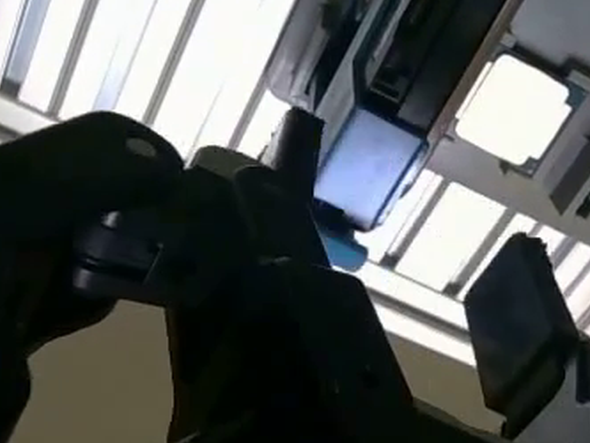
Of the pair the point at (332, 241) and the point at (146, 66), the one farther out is the point at (146, 66).
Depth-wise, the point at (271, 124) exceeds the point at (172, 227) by 23.3 centimetres.
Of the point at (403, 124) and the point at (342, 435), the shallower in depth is the point at (342, 435).
